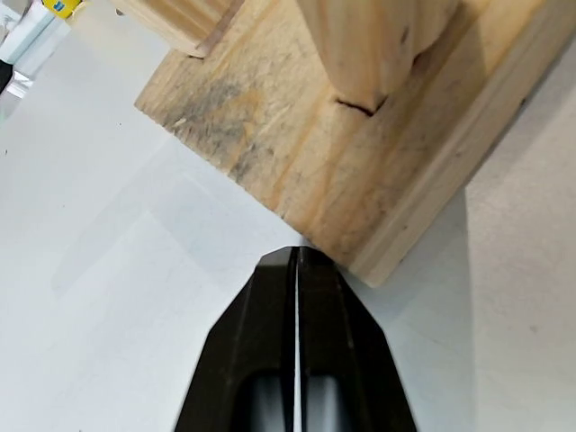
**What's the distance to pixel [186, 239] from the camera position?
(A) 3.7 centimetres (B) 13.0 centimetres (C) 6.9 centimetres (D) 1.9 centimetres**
(B)

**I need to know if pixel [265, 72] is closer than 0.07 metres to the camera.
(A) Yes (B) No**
(B)

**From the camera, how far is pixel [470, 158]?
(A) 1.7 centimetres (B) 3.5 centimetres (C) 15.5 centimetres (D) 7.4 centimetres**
(D)

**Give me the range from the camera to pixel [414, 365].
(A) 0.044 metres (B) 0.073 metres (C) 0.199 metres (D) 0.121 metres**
(B)

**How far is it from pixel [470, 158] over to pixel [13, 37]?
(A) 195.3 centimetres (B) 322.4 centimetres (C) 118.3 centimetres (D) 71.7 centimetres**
(D)

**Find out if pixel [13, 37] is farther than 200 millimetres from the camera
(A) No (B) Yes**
(B)

